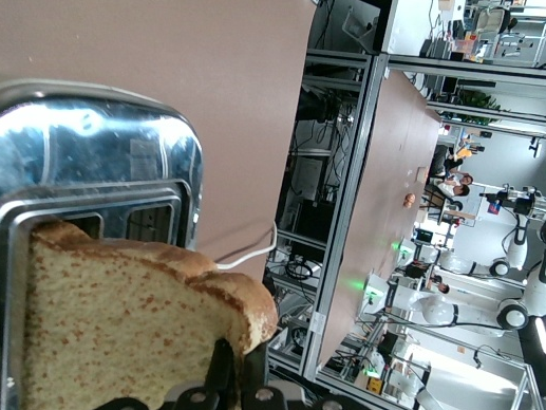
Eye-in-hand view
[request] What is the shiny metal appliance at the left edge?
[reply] Toaster
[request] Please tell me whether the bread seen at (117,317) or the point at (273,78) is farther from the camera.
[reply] The point at (273,78).
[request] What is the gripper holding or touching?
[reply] The gripper appears to be holding a slice of bread.
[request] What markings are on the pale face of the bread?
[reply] It has small reddish-brown speckles scattered across it.
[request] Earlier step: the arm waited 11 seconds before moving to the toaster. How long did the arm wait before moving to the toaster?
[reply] The arm waited 11 seconds.
